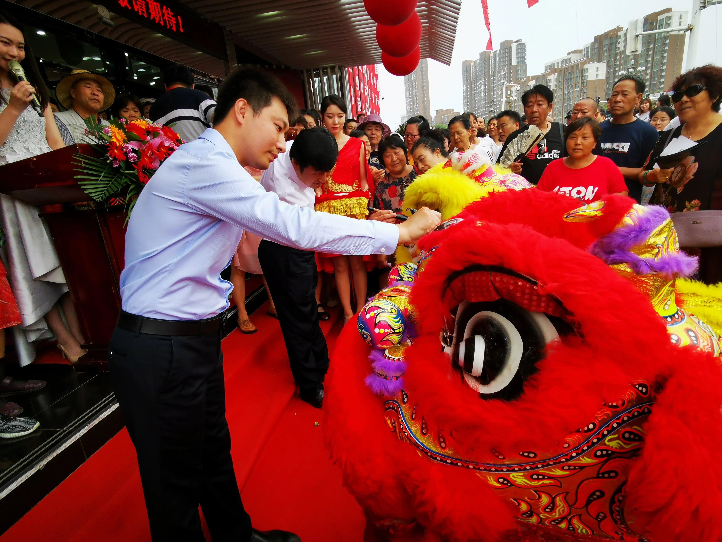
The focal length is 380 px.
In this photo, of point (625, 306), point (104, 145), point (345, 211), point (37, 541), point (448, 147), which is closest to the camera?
point (625, 306)

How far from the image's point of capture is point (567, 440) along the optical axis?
2.25ft

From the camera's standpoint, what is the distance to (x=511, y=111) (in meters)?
5.23

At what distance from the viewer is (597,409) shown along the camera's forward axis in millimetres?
642

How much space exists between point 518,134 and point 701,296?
2.57m

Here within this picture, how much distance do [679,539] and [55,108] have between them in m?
4.55

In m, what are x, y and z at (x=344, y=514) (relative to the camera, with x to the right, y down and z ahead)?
(-0.07, 1.00, 1.56)

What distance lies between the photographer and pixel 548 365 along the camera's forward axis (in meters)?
0.66

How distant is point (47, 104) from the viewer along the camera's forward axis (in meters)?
2.07

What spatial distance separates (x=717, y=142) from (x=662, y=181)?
30 cm

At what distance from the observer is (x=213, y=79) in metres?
7.31

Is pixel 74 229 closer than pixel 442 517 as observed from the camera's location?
No

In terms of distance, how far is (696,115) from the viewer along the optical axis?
219 cm

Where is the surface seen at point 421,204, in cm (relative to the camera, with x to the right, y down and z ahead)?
(23, -25, 144)

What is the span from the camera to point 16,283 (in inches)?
76.6

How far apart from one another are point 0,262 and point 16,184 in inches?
15.0

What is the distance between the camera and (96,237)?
6.65ft

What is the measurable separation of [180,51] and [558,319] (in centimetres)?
704

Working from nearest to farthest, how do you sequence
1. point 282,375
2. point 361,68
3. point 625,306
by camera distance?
point 625,306 → point 282,375 → point 361,68

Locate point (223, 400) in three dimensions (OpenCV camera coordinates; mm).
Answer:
(-475, 448, 1311)

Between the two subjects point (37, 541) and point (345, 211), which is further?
point (345, 211)

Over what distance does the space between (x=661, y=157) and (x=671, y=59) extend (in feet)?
47.0

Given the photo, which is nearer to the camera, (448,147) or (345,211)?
(345,211)
